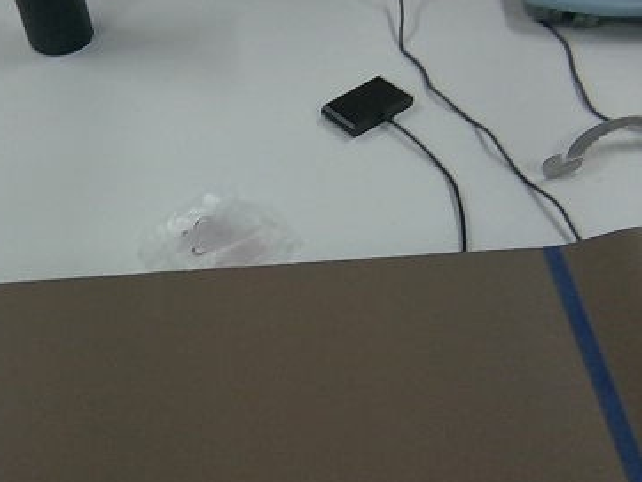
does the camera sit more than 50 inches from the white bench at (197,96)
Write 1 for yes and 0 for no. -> 0
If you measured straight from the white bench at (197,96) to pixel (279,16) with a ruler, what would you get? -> 5.7 inches
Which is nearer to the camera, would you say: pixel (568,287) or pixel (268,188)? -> Pixel (568,287)
